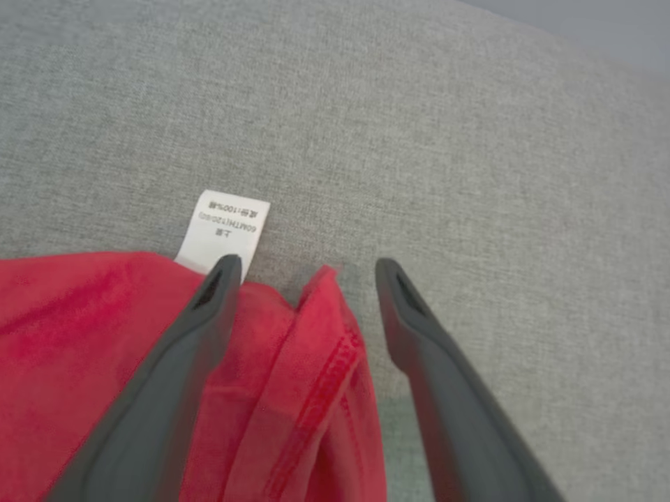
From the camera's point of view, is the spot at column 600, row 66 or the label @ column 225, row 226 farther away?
The spot at column 600, row 66
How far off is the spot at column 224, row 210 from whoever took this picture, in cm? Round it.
12 cm
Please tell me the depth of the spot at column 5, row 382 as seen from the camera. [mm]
93 mm
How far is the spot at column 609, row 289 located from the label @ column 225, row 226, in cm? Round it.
17 cm
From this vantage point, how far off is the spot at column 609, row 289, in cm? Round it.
16 cm
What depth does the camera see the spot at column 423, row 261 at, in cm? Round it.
14 cm
